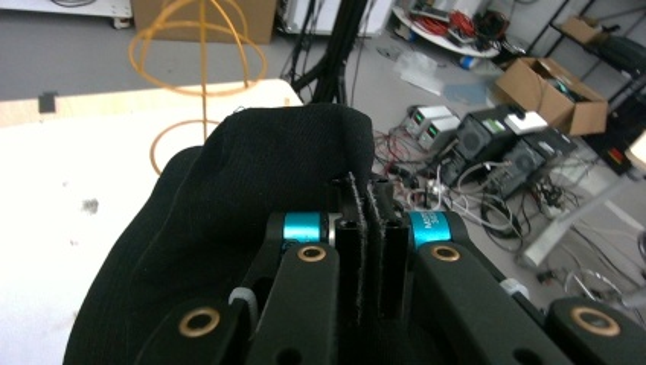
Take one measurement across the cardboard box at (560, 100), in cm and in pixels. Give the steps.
Physical size: about 71.1 cm
Endpoints: (512, 64), (601, 131)
Size in pixels = sqrt((601 - 512)^2 + (131 - 64)^2) = 111 px
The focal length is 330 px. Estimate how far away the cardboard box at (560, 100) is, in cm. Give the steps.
Distance from the camera = focal length * physical size / size in pixels = 330 * 71.1 / 111 = 211.4 cm
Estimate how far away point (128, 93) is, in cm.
59.0
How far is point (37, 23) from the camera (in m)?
1.619
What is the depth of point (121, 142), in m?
0.516
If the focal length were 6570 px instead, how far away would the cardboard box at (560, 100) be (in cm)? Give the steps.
Distance from the camera = focal length * physical size / size in pixels = 6570 * 71.1 / 111 = 4208.4 cm
